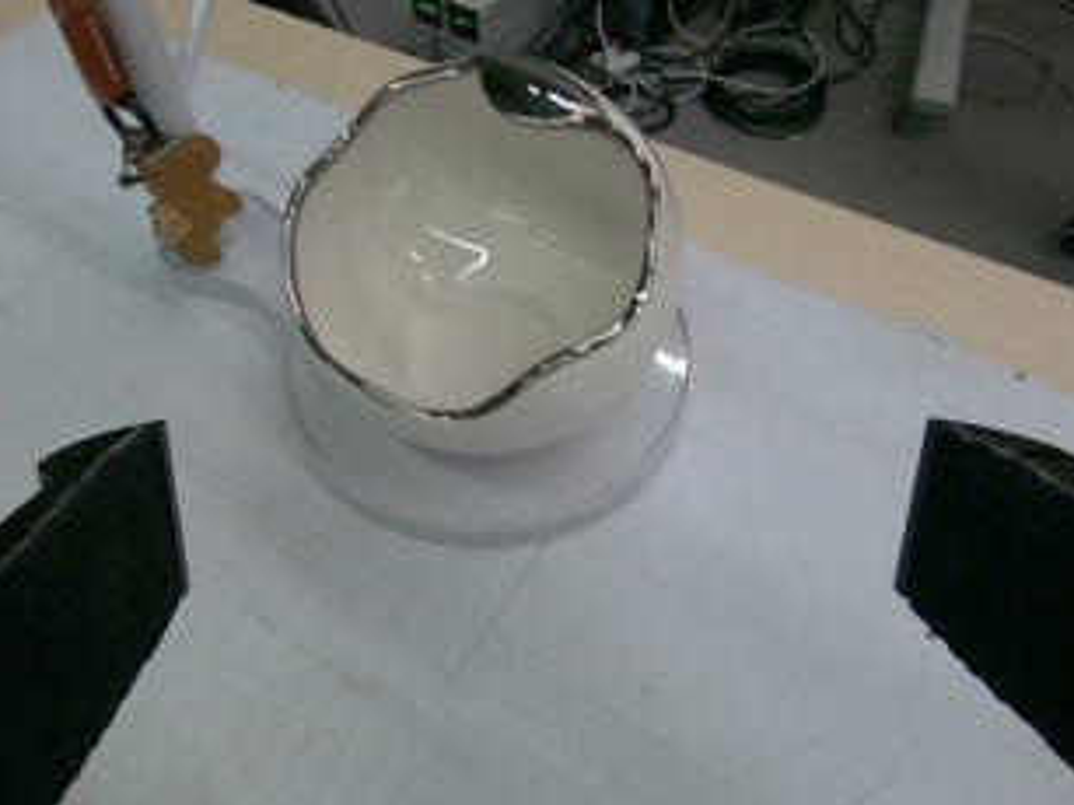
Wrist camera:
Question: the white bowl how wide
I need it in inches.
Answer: 5.3 inches.

